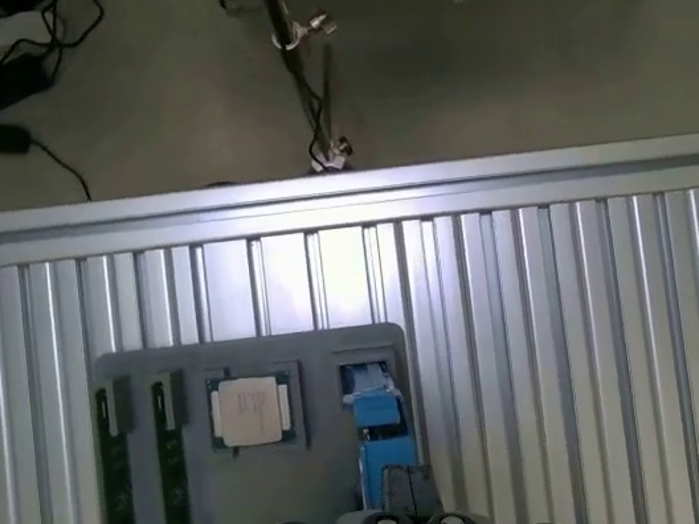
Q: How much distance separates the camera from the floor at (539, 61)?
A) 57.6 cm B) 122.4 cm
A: B)
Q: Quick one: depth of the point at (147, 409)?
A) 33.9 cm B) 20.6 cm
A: A)
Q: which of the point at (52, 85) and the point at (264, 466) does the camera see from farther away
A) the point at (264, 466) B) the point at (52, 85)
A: B)
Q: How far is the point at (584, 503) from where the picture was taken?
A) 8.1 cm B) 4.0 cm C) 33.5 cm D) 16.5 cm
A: C)
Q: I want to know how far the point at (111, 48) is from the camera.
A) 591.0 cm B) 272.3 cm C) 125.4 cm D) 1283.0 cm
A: C)
